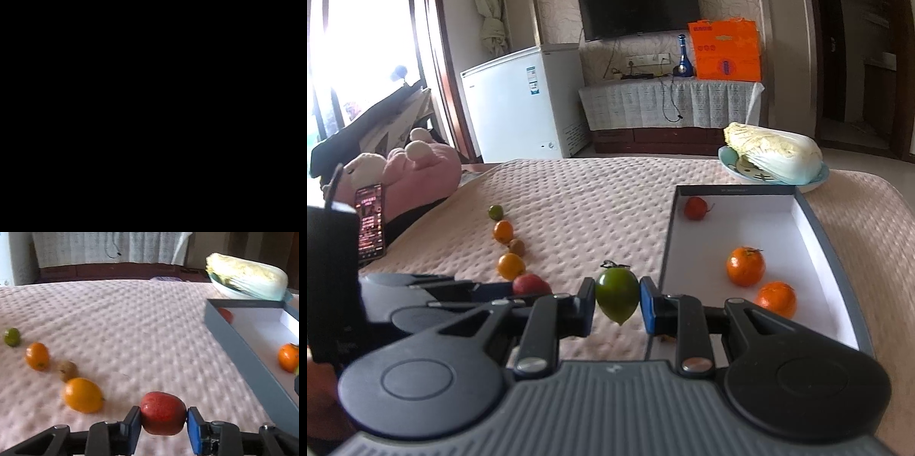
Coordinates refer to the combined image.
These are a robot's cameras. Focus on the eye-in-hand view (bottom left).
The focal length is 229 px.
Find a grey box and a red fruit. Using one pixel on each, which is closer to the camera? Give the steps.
Grey box: at (251, 362), depth ≈ 24.3 cm
Red fruit: at (163, 417), depth ≈ 14.2 cm
Compare the depths: 14.2 < 24.3
Closer: red fruit
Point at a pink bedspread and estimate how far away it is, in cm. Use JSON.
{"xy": [119, 331], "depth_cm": 32.7}
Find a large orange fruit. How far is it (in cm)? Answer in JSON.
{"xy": [82, 394], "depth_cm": 19.6}
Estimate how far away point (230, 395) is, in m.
0.24
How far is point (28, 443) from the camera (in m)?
0.08
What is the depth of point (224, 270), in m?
0.49
